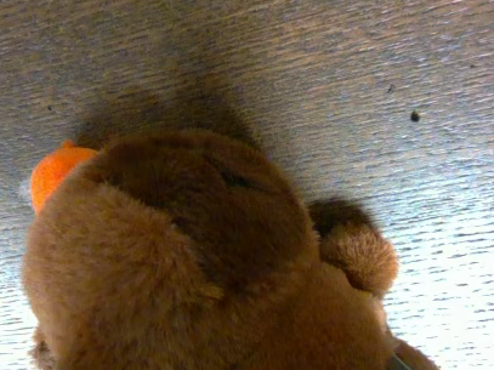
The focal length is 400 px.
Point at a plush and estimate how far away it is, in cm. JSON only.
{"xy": [208, 307], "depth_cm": 6.8}
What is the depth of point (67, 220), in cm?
7.5
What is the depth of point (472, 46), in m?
0.090
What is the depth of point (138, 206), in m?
0.073
